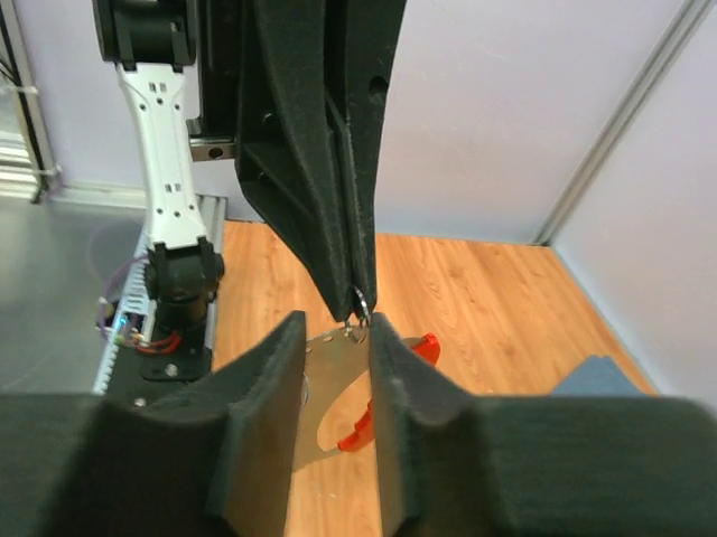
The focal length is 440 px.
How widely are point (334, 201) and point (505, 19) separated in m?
0.710

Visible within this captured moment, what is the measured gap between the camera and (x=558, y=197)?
966 millimetres

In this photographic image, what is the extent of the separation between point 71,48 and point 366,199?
0.698m

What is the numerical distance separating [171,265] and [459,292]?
1.656 ft

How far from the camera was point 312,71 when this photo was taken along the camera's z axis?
0.136m

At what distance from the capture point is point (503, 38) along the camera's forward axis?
2.356 feet

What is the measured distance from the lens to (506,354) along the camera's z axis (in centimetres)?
70.6

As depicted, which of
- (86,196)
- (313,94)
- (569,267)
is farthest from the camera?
(569,267)

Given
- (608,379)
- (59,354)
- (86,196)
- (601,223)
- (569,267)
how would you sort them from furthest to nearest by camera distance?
(569,267) → (601,223) → (86,196) → (608,379) → (59,354)

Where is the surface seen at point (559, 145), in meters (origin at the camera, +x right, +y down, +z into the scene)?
(0.413, -0.242, 0.875)

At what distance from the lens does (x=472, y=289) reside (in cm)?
81.0

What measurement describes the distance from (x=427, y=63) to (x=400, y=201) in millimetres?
277

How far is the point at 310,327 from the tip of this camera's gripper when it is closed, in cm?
51.5

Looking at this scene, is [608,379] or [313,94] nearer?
[313,94]

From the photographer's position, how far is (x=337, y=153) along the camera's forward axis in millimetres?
152

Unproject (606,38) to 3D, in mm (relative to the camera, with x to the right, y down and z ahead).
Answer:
(434, -392, 743)

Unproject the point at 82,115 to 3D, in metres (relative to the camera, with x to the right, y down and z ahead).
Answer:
(-0.439, -0.242, 0.695)

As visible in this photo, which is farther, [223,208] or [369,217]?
[223,208]

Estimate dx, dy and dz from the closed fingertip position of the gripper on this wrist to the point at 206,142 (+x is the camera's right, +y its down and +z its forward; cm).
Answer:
(-5.6, -7.1, 3.3)

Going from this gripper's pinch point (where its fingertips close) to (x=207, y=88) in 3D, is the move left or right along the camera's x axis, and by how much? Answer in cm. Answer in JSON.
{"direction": "left", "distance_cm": 5.0}

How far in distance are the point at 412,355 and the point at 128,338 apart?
55.7 centimetres

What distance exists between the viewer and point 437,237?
38.73 inches

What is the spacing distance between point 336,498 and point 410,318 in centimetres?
31.3

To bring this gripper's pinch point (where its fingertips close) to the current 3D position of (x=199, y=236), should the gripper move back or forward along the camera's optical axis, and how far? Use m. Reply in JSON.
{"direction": "forward", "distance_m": 0.356}

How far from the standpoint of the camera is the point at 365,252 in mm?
158

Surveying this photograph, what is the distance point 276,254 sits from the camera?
75.9cm

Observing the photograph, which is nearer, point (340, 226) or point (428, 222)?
point (340, 226)
